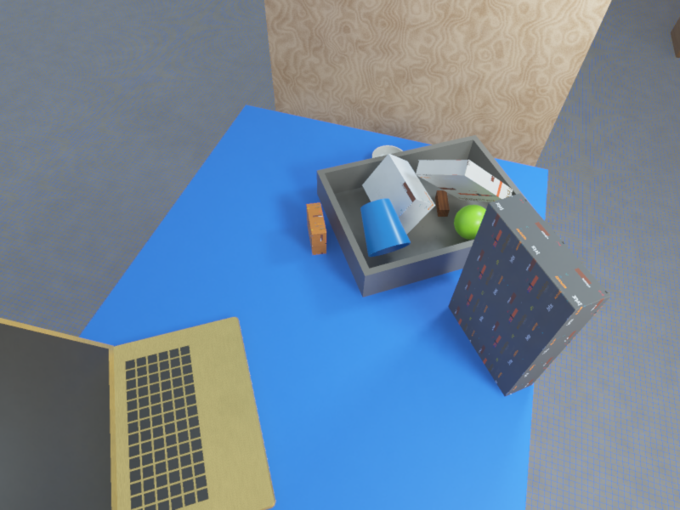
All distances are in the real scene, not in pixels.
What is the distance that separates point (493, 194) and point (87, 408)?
2.740 ft

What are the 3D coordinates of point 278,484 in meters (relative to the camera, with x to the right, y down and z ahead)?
(-0.096, 0.357, 0.736)

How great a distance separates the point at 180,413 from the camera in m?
0.787

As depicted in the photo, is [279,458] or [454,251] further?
[454,251]

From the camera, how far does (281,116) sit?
4.231 ft

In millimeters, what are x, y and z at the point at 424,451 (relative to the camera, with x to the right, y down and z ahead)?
(137, 319, 770)

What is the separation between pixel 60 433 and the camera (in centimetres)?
69.3

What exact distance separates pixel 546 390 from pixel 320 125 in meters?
1.059

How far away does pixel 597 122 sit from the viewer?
7.541 ft

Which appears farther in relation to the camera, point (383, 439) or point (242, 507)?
point (383, 439)

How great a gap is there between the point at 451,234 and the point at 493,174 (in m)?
0.178

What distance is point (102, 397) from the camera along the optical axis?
0.782 m

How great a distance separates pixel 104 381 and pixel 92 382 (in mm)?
23

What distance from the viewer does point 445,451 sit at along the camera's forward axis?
0.771m

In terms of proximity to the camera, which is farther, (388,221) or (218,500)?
(388,221)

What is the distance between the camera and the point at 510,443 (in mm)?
781

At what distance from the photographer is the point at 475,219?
980 mm
